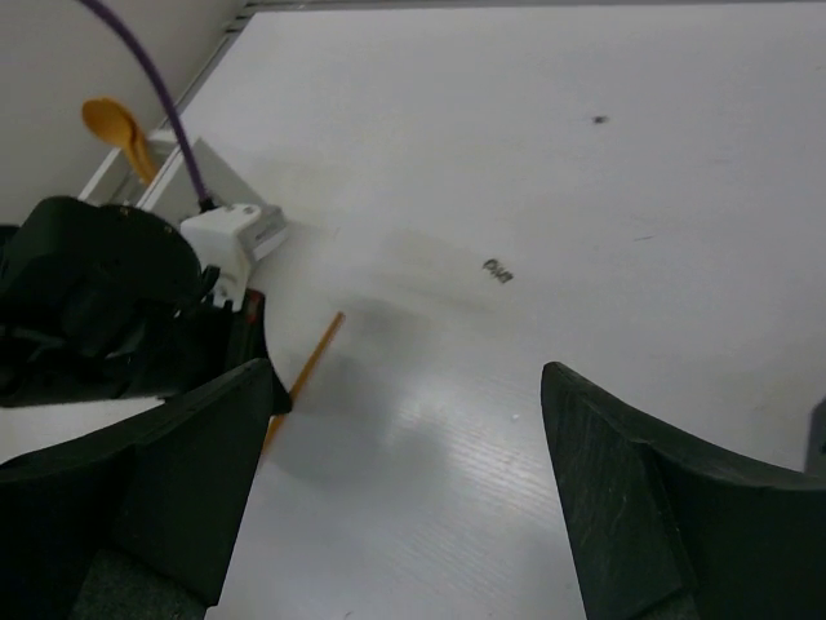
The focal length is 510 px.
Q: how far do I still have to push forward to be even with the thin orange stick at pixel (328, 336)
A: The forward distance from the fingertips along the gripper's axis to the thin orange stick at pixel (328, 336) is 18.7 centimetres.
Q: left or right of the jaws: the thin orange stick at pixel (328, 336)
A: With the gripper as reference, the thin orange stick at pixel (328, 336) sits to the left.
